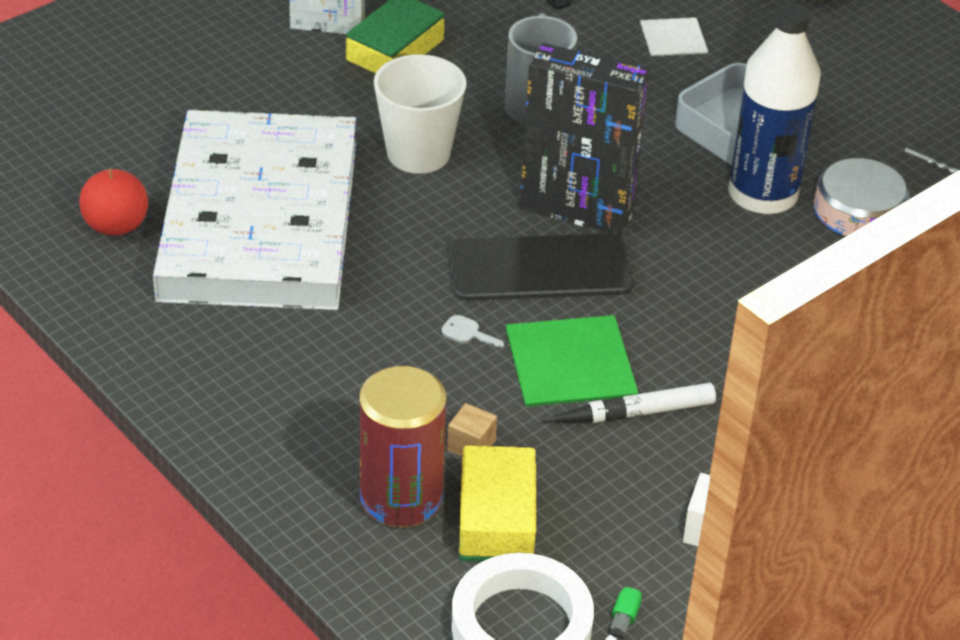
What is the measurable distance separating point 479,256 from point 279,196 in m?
0.19

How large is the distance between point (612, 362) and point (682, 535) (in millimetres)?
197

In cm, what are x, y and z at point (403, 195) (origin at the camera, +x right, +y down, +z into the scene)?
(-7.2, -11.7, 196.0)

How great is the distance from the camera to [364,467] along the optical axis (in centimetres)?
163.4

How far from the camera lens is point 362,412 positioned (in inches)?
62.84

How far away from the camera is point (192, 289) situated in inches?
72.17

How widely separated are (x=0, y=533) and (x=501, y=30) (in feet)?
2.81

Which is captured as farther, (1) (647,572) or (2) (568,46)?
(2) (568,46)

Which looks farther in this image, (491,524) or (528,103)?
(528,103)

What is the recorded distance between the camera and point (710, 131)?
201.1cm

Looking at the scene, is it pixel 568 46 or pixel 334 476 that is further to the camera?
pixel 568 46

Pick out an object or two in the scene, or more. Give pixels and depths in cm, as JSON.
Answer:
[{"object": "cube", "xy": [471, 429], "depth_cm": 170.2}, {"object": "plug", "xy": [625, 610], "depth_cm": 159.2}]

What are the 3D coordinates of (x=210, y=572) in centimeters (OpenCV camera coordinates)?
(-31.2, 29.2, 242.4)

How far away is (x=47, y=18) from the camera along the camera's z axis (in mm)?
2144

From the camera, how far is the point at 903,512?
1.22 meters

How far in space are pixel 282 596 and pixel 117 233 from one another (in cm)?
42.2

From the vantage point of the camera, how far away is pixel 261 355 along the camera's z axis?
5.897 feet

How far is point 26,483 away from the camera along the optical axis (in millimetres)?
2513
